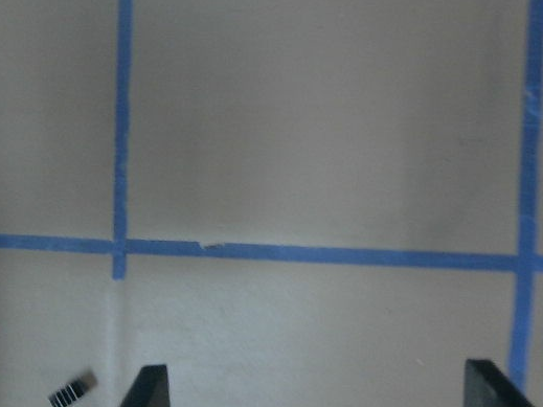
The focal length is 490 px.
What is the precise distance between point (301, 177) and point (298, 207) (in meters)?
0.019

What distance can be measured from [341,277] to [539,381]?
0.125 m

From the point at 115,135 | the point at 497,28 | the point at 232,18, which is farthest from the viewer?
the point at 115,135

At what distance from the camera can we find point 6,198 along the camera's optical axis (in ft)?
1.104

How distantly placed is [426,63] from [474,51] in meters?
0.026

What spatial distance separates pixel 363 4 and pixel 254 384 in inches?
9.44

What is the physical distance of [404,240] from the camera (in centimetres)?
28.4

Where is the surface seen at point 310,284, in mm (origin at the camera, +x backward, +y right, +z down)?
(-297, 24, 49)

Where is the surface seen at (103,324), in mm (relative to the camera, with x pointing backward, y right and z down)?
(-327, -112, 81)

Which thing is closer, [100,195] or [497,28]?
[497,28]

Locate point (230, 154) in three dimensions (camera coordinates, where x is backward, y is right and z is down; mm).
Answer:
(-302, -25, -31)

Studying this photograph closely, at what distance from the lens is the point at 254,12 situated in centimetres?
29.3

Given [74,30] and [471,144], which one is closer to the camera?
[471,144]

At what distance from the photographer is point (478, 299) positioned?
0.912 ft

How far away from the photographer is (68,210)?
1.073ft

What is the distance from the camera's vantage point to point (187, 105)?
0.306 metres

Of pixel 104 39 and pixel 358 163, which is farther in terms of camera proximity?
pixel 104 39

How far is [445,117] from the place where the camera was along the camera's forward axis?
0.275 meters

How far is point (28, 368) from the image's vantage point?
13.43 inches

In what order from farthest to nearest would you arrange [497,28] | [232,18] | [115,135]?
[115,135] → [232,18] → [497,28]

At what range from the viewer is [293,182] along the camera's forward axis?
29.5 cm

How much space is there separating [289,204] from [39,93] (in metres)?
0.184

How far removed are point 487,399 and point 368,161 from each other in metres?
0.174
